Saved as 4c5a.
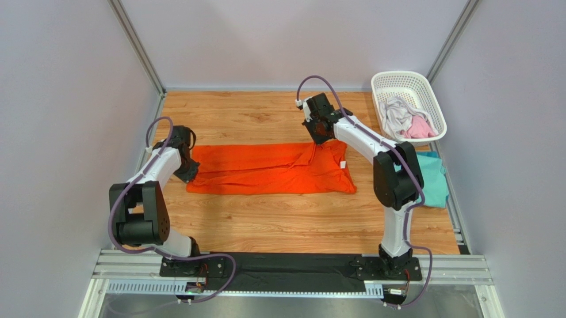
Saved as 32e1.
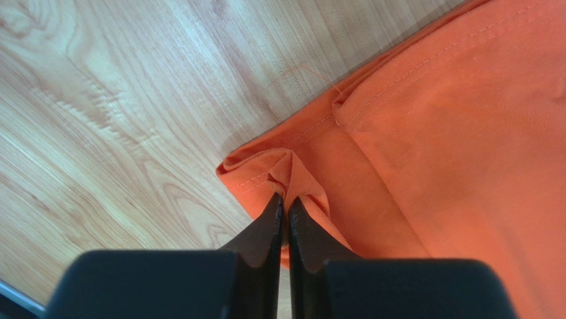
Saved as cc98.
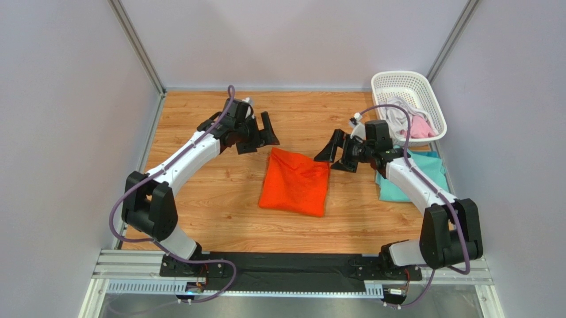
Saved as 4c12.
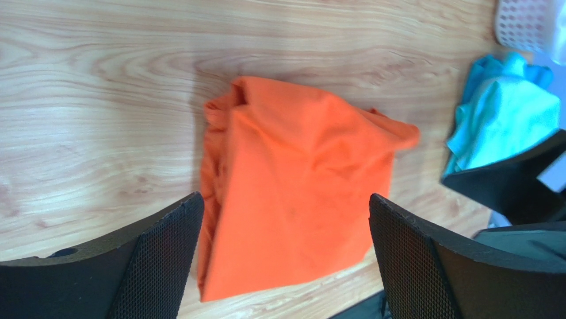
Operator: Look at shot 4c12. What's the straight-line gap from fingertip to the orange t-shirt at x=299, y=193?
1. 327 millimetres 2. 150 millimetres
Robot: 2
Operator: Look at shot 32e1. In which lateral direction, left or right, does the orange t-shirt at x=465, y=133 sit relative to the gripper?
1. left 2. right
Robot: 2
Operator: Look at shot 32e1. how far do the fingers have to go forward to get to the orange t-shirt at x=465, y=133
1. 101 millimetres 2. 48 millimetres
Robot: 2
